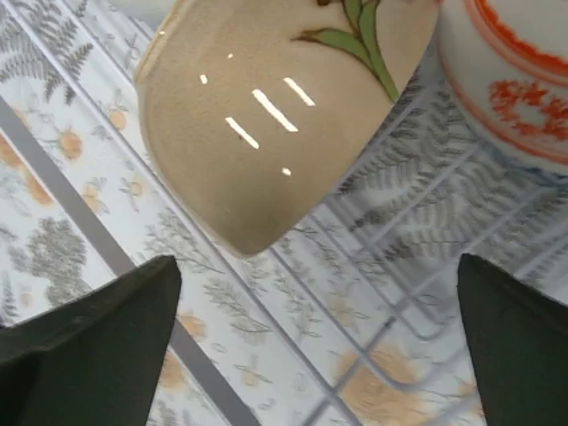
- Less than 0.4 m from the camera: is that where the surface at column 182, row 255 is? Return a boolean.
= true
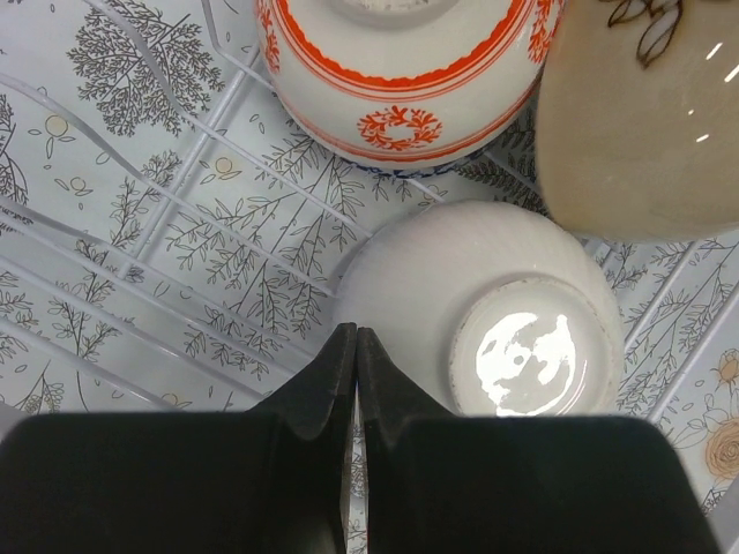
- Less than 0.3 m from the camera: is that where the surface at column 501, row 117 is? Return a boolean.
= true
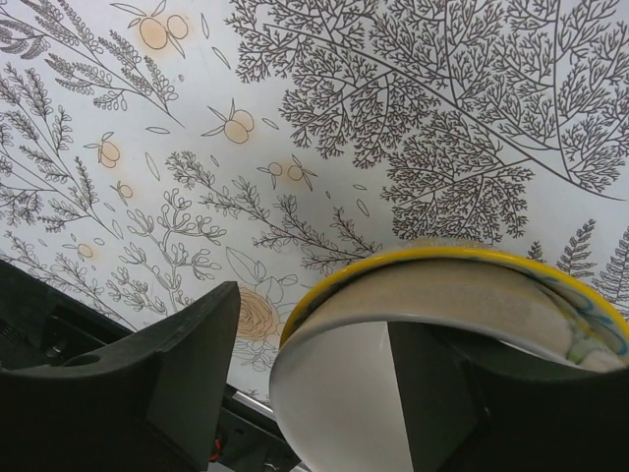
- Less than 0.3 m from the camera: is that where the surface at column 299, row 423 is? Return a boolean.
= true
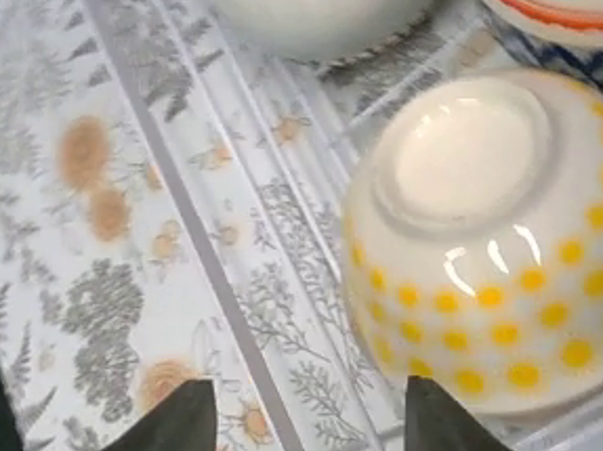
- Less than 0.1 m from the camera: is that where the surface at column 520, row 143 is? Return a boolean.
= false
